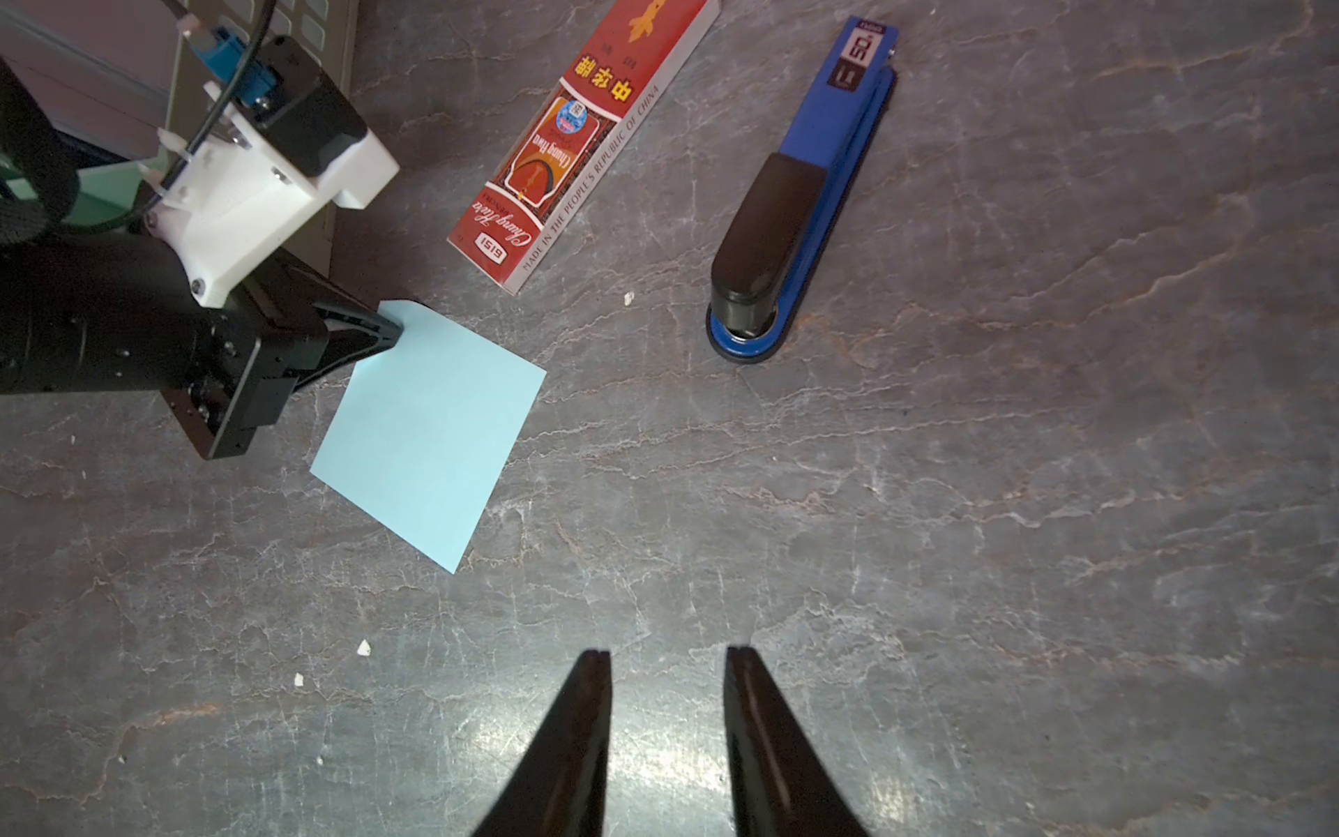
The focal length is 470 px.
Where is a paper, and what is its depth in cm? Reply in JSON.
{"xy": [434, 408], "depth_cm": 28.0}
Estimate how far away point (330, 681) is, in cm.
27.4
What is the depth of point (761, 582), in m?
0.229
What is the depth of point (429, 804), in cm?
25.2
